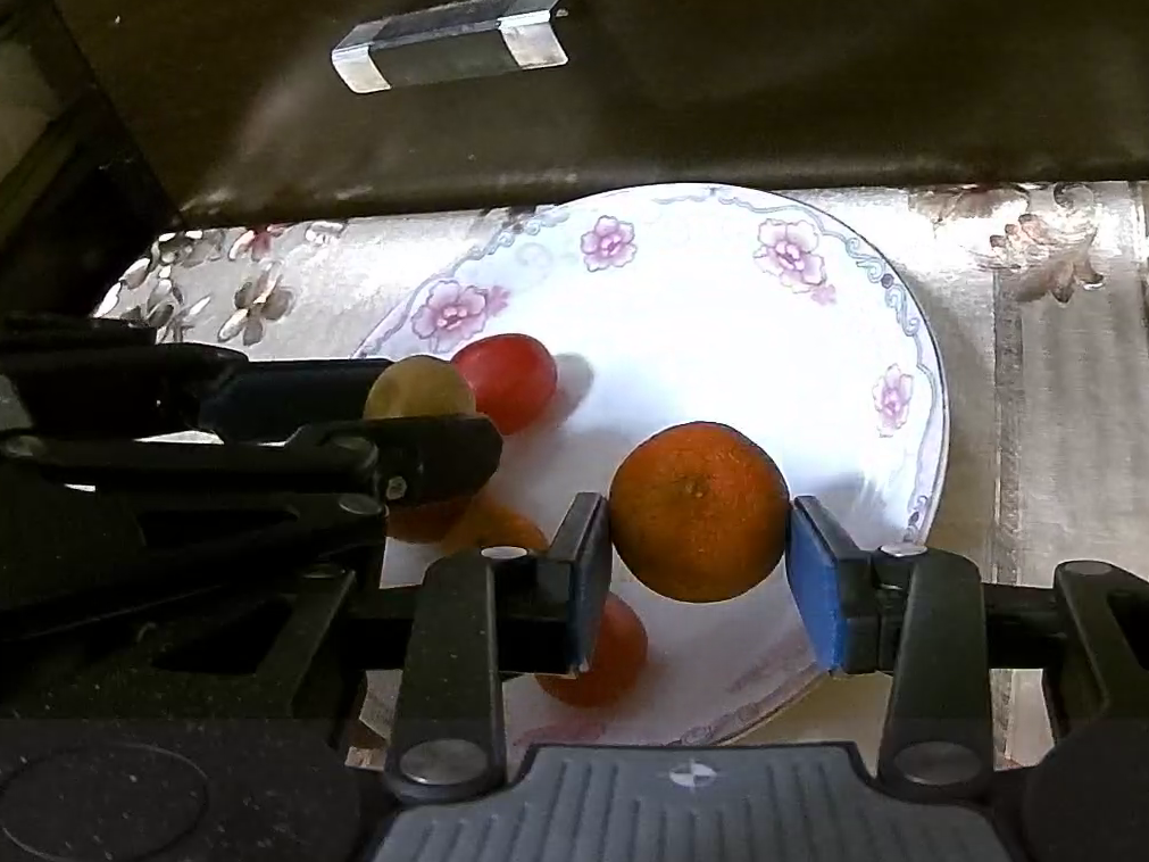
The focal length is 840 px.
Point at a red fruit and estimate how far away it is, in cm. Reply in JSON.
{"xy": [511, 379], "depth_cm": 23.4}
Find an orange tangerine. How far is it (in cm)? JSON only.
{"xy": [699, 511], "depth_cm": 13.0}
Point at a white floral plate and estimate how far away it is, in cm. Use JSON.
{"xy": [760, 305], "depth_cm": 24.4}
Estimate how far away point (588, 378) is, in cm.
25.1
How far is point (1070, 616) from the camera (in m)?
0.076
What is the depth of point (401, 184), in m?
0.327
